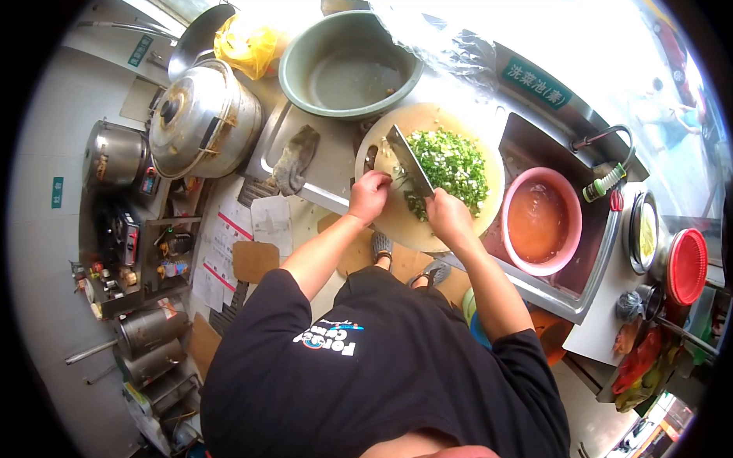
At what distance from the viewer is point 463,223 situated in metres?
0.399

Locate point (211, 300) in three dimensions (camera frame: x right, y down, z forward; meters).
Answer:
(-1.210, 0.546, 1.527)

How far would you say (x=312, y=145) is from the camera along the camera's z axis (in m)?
0.596

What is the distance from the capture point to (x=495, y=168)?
518 millimetres

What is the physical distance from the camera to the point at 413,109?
537mm

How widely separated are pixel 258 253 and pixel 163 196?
745 millimetres

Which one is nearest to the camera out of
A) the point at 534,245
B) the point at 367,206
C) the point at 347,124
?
the point at 367,206

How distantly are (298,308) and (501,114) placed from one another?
0.667 m

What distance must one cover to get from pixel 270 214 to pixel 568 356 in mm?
2020

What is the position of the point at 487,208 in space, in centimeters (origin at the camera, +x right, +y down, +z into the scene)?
(29.3, -5.3, 53.4)

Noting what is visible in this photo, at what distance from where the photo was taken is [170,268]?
129.1cm

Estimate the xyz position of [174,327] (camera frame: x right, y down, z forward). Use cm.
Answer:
(-162.2, 81.1, 141.6)

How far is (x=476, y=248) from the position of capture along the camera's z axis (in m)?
0.368

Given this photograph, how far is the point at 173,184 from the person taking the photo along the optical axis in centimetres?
118.6

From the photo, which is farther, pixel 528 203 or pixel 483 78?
pixel 528 203

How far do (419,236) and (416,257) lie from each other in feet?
2.441

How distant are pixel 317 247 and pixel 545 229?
751 mm

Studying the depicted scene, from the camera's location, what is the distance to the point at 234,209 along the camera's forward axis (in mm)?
1454

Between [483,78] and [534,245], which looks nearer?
[483,78]

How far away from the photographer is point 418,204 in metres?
0.547

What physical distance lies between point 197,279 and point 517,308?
6.614ft

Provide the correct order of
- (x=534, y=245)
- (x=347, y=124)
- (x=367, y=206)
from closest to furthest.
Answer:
(x=367, y=206), (x=347, y=124), (x=534, y=245)
